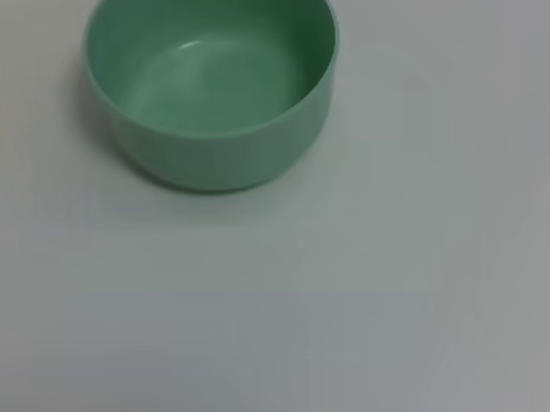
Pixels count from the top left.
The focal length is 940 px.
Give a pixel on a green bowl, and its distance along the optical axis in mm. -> (212, 63), 450 millimetres
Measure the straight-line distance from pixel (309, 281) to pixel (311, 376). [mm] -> About 42 millimetres.
